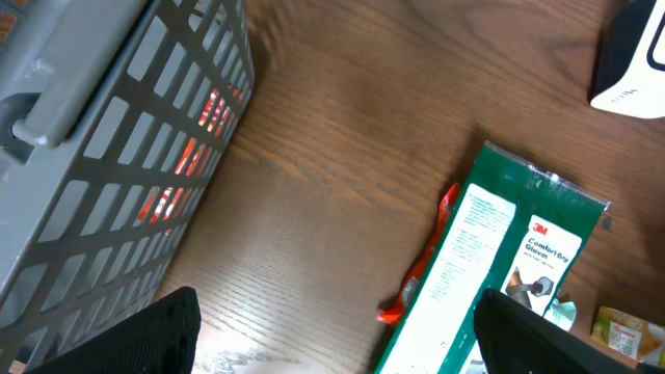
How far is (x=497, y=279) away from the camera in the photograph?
0.325 meters

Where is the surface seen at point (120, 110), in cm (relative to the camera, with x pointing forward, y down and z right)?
(13.6, -3.1, -8.7)

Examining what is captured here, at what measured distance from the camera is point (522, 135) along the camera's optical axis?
0.385m

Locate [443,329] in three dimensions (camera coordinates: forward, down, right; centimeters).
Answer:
(32.4, 13.8, 10.4)

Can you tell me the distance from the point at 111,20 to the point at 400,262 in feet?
1.094

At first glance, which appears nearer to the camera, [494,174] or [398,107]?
[494,174]

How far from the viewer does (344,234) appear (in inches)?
14.53

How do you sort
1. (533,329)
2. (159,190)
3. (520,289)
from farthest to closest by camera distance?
(520,289) > (159,190) > (533,329)

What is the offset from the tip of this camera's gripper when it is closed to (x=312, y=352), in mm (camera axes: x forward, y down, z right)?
(265, 144, -23)

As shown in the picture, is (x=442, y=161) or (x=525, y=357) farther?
(x=442, y=161)

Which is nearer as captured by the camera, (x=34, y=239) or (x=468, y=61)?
(x=34, y=239)

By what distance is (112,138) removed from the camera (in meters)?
0.139

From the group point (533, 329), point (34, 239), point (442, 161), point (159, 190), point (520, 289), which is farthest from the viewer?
point (442, 161)

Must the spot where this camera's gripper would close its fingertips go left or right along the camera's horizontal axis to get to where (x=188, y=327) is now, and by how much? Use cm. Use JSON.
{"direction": "left", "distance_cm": 3.9}

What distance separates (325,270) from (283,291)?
0.166 ft

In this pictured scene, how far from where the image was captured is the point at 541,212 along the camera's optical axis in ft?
1.087

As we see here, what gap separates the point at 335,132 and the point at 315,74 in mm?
69

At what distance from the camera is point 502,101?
1.267 feet

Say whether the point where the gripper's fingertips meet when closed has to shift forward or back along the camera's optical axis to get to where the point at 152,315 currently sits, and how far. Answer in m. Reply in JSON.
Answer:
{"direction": "back", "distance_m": 0.021}

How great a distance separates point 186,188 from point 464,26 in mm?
350

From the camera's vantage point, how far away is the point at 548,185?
335 mm

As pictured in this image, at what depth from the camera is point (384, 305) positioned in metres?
0.367

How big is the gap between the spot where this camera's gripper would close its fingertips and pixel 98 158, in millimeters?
113

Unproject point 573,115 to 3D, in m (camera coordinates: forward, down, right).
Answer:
(0.389, -0.083, 0.277)

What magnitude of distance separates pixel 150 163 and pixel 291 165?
19.6cm

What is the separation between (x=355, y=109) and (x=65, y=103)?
0.308 m

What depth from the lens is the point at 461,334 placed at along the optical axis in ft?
1.061
